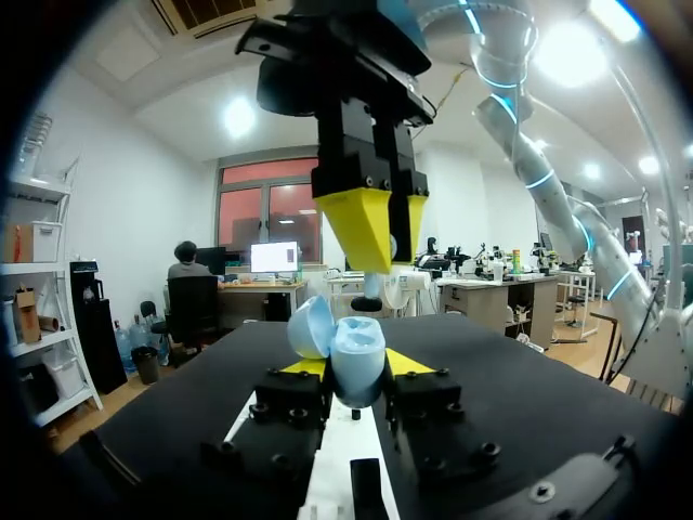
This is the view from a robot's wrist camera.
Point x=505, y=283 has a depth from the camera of 136 cm.
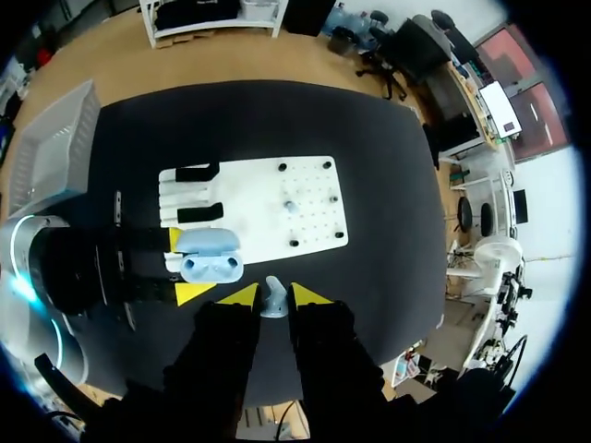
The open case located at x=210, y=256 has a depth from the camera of 14 cm.
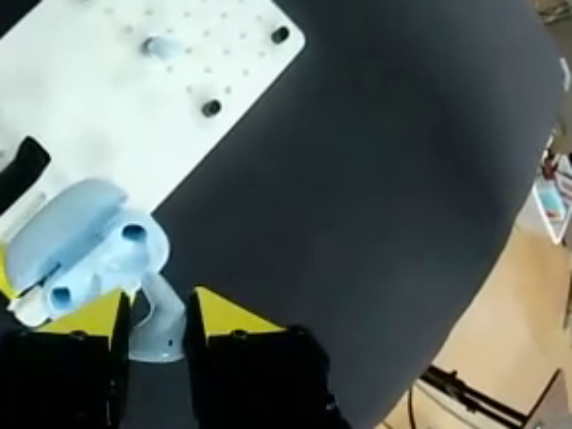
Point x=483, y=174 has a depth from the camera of 43 cm.
